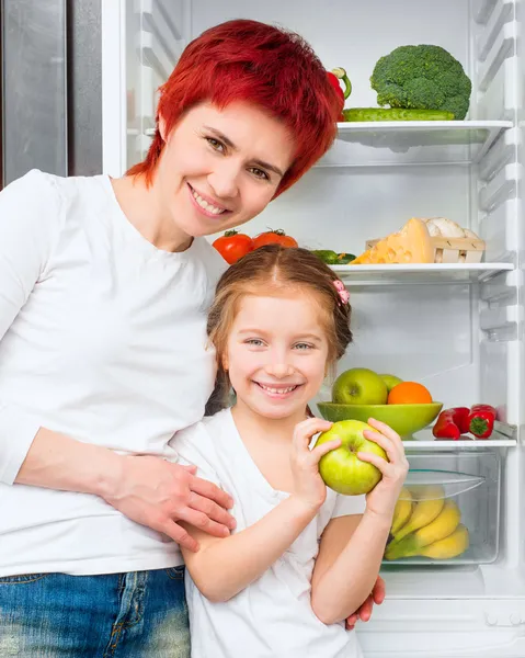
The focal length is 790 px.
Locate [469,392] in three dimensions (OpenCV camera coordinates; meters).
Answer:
(0.54, 0.16, 2.07)

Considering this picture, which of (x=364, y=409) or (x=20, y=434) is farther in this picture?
(x=364, y=409)

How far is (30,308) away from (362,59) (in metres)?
1.35

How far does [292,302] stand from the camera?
4.08 ft

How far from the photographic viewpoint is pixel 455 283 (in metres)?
2.04

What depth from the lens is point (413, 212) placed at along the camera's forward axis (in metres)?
2.09

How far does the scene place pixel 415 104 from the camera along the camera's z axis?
1.80 metres

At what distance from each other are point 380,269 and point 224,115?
2.30 ft

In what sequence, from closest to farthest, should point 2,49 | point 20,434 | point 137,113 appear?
point 20,434 < point 137,113 < point 2,49

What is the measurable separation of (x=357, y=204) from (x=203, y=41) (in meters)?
1.01

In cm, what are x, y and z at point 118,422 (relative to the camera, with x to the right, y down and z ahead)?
(-21, 13, 113)

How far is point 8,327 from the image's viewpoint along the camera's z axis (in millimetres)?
1074

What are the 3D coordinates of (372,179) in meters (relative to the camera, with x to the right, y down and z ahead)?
(0.29, -0.40, 2.09)

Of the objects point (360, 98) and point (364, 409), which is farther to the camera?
point (360, 98)

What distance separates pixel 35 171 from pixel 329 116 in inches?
17.2

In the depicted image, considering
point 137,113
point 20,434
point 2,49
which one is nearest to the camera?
point 20,434

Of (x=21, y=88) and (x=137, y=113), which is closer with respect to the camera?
(x=137, y=113)

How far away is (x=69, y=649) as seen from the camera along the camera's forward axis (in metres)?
1.06

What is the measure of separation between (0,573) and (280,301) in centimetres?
56

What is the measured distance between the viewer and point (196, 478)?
1.16 metres

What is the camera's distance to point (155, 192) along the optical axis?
3.92 ft

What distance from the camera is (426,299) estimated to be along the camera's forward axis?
2092mm

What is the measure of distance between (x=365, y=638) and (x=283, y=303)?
2.50 feet
